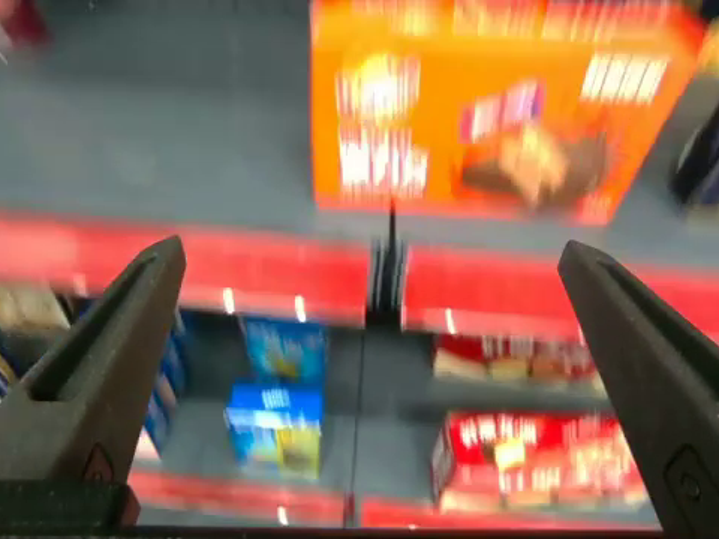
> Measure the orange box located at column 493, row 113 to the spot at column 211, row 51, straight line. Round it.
Roughly 24 centimeters in a straight line.
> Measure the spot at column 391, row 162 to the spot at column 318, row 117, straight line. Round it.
Roughly 4 centimeters in a straight line.
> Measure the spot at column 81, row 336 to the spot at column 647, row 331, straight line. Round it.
Roughly 10 centimeters in a straight line.
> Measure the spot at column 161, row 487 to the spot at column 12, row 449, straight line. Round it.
Roughly 51 centimeters in a straight line.
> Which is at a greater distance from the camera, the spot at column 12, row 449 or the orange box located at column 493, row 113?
The orange box located at column 493, row 113 is the farther one.
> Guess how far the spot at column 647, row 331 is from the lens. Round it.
Somewhere near 9 centimeters.
